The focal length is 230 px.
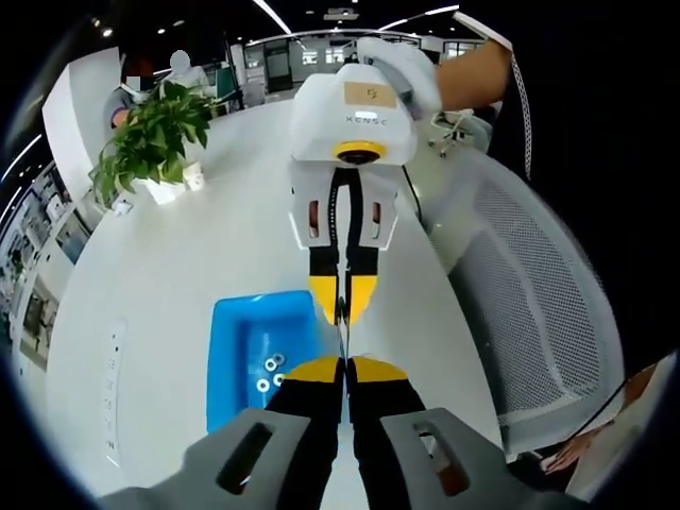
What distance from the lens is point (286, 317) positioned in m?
0.27

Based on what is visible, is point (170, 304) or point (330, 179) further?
point (170, 304)

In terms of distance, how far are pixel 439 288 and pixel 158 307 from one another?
45.8cm

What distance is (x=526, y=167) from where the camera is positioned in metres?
0.20

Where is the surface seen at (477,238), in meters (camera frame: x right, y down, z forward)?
(0.208, -0.028, 0.304)

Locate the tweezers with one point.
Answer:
(342, 335)

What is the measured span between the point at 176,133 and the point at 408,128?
59.2cm

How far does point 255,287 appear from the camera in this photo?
31.0 centimetres

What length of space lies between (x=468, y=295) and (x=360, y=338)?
0.18 m

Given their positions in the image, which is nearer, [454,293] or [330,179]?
[330,179]

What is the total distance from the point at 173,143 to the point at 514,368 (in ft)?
2.56

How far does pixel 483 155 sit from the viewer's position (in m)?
0.27

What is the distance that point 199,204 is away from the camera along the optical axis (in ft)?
1.53

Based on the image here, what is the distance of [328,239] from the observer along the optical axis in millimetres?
162

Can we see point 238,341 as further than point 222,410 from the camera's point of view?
Yes

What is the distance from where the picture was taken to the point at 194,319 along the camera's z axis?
0.898ft

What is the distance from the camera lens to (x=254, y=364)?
0.23 meters

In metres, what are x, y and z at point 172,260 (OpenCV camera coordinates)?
(-0.340, 0.009, 0.352)
